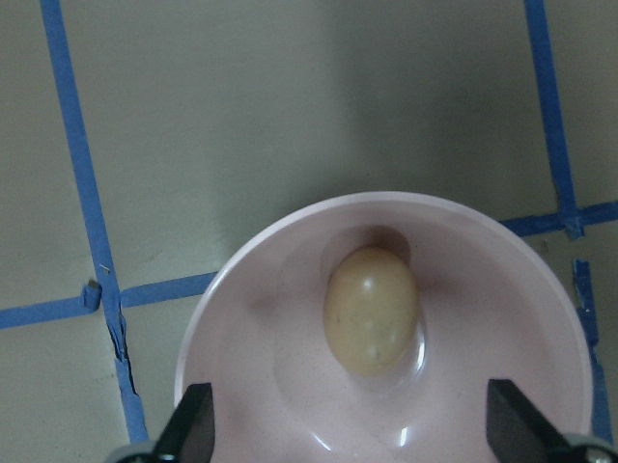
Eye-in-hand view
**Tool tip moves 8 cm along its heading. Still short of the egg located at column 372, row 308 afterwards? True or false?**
False

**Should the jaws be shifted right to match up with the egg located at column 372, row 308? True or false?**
True

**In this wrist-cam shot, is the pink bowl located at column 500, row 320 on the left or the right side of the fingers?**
right

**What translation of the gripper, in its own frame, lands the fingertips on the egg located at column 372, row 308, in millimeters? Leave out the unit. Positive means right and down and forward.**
13, -22, 33

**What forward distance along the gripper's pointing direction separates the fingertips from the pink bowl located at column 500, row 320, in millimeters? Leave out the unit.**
30

